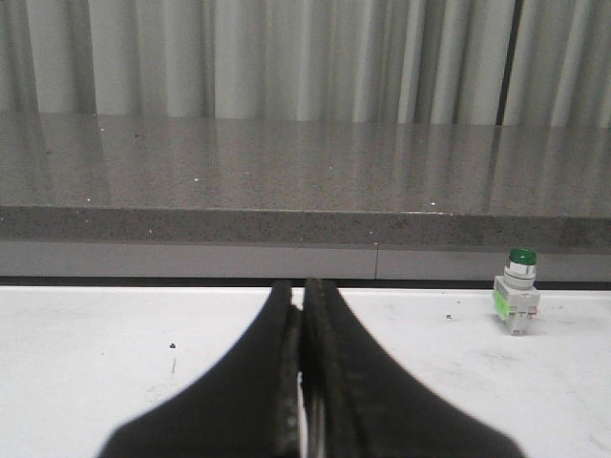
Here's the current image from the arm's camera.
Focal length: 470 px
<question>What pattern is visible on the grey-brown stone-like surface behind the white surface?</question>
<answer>It has a fine, speckled pattern.</answer>
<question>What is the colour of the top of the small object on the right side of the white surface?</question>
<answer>Dark green</answer>
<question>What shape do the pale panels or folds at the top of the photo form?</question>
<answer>They form a row of tall, vertical ridges.</answer>
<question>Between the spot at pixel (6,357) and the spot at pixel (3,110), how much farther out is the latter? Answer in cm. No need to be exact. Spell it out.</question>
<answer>Sixty-eight centimetres</answer>
